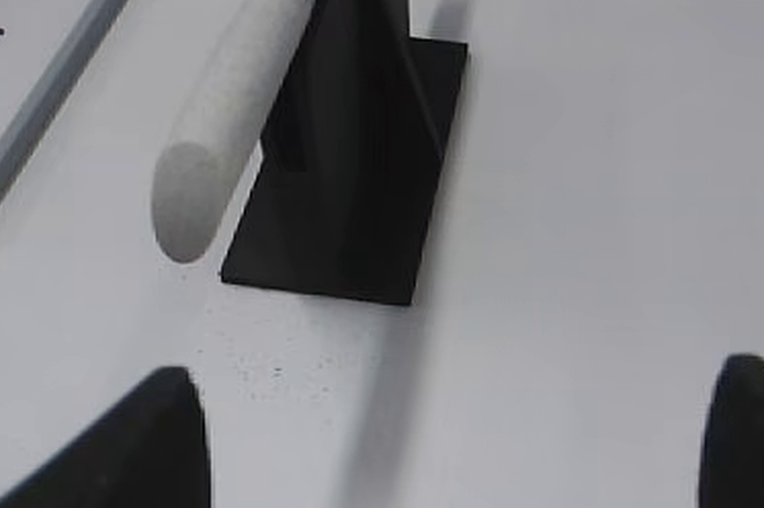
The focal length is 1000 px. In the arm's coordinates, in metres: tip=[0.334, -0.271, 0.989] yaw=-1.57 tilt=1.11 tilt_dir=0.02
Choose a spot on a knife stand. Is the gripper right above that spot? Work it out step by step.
Knife stand: pixel (353, 168)
Spot straight below the gripper: below the image
Offset right in the image ≈ -0.045 m
Offset up in the image ≈ 0.218 m
Image right, in the arm's axes = (cos(yaw), sin(yaw)) = (cos(-1.57), sin(-1.57)) = (0.001, -1.000)
Image up, in the arm's axes = (-sin(yaw), cos(yaw)) = (1.000, 0.001)
Move = offset right × image right + offset up × image up = -0.045 × (0.001, -1.000) + 0.218 × (1.000, 0.001) = (0.218, 0.045) m
Goal = tip + move = (0.334, -0.271) + (0.218, 0.045) = (0.552, -0.226) m
Length of the move = √(0.218² + 0.045²) = 0.223 m
Lined up (within 0.02 m)? 0.223 ≥ 0.02, so no
